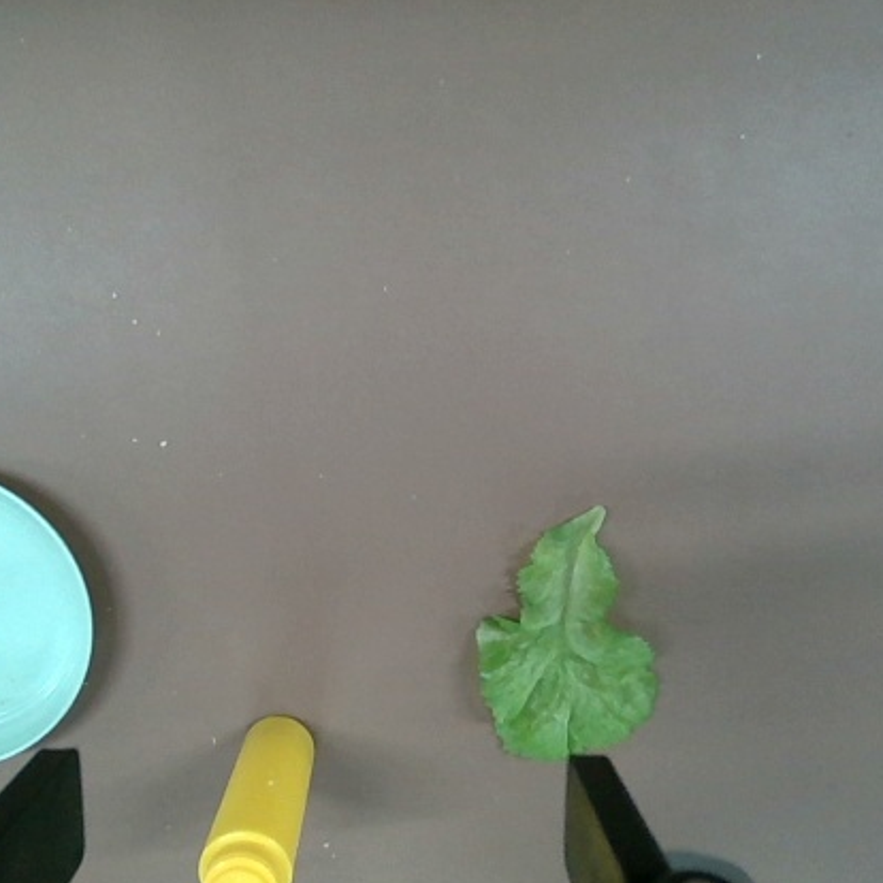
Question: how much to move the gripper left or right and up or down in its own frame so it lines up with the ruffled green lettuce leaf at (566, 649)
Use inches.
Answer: Right: 5 in / down: 4 in

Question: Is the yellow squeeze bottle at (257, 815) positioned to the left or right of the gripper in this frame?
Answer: Left

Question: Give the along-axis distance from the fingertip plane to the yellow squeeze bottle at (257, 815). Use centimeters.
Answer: 25 cm

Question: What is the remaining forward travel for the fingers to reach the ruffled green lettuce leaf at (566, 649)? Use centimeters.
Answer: 36 cm

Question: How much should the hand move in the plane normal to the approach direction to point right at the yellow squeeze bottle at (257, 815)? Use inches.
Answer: Left: 2 in / down: 6 in

